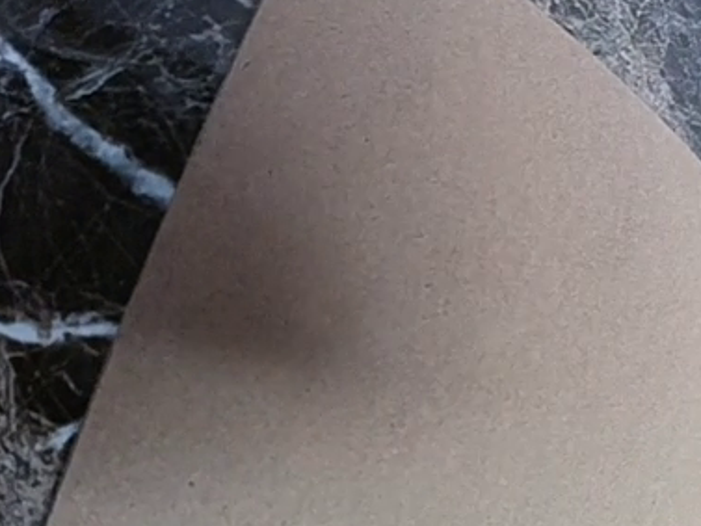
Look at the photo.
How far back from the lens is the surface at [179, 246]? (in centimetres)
11.3 centimetres
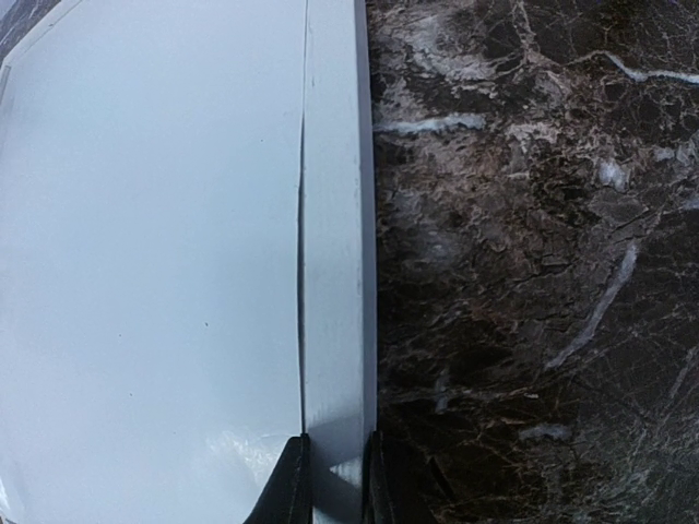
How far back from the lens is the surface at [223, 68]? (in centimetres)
12.5 centimetres
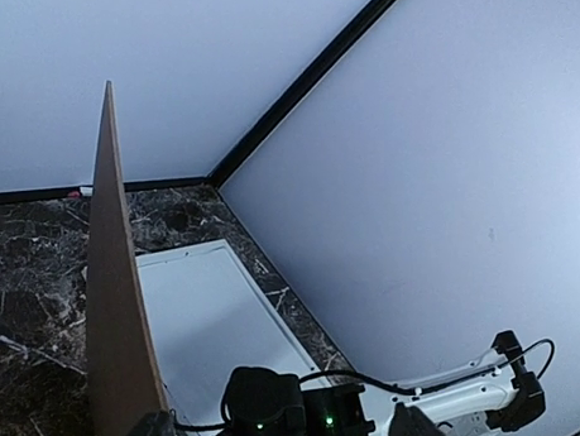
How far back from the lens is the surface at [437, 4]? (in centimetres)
79.5 centimetres
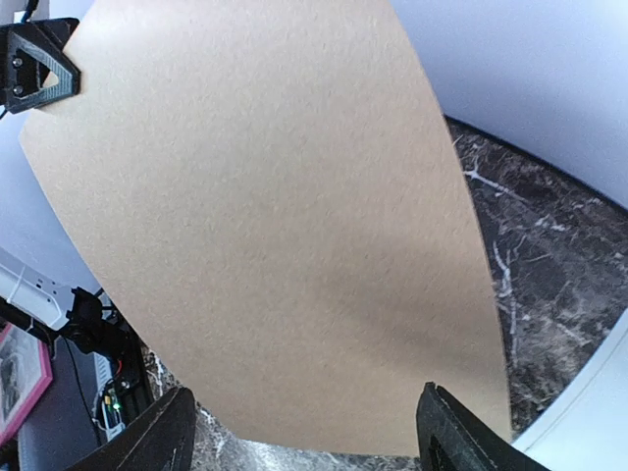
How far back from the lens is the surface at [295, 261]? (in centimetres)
17.4 centimetres
